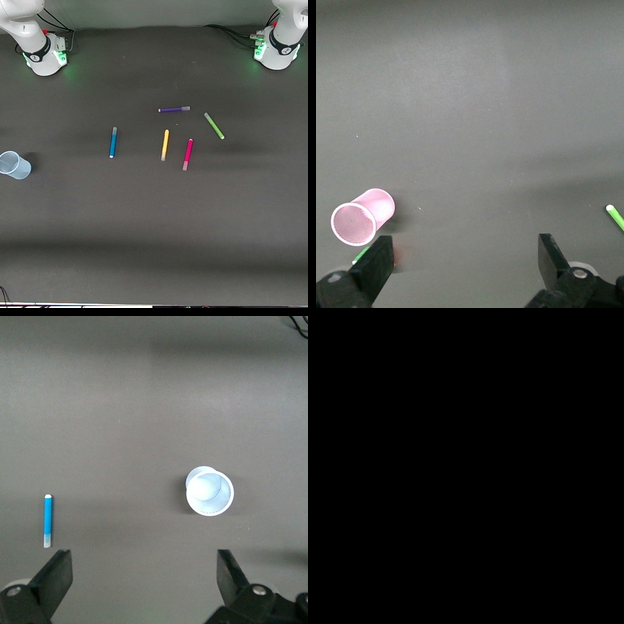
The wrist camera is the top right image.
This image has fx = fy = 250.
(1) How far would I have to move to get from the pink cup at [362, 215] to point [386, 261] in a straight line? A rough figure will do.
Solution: 42 cm
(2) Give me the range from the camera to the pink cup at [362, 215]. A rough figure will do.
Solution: 53 cm
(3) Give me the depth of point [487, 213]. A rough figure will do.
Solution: 55 cm
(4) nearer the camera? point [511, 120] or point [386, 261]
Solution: point [386, 261]
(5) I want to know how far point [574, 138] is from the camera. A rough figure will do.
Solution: 49 cm
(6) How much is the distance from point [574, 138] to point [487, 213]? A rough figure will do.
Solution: 25 cm
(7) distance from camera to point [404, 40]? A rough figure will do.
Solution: 50 cm
